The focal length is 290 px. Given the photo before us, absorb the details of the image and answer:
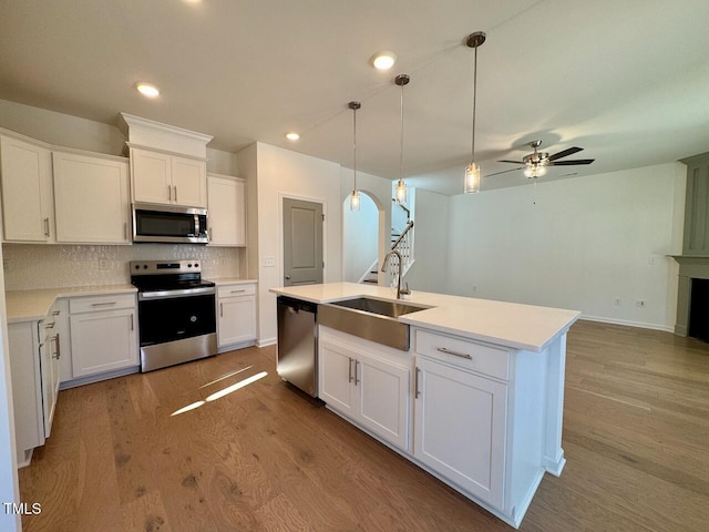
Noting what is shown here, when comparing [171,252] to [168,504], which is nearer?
[168,504]

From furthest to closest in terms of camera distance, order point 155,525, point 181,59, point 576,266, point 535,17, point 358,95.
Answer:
point 576,266
point 358,95
point 181,59
point 535,17
point 155,525

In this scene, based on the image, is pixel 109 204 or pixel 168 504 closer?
pixel 168 504

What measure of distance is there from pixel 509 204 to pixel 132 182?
654cm

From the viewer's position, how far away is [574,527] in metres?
1.36

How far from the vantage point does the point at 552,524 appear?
1.37m

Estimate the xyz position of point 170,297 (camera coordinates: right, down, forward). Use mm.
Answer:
(-1976, 338, 3059)

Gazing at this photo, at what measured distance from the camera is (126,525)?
1.35 metres

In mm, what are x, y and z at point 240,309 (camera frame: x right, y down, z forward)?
(-1457, 562, 3664)

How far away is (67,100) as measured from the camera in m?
2.60

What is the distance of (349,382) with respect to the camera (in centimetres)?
206

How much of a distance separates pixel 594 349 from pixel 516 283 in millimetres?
2525

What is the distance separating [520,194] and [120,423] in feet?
23.1

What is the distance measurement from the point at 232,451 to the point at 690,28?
385 centimetres

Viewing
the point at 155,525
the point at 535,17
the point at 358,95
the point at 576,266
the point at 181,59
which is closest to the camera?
the point at 155,525

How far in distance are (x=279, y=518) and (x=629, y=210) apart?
21.3 ft

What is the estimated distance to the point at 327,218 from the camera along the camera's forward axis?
14.5ft

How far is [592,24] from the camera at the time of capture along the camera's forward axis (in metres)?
1.69

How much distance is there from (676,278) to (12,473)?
23.8 ft

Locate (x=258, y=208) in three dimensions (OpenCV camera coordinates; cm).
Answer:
(-124, -74, 369)

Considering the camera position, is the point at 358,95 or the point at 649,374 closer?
the point at 358,95

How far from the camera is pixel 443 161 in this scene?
14.5 ft

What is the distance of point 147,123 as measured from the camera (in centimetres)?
299
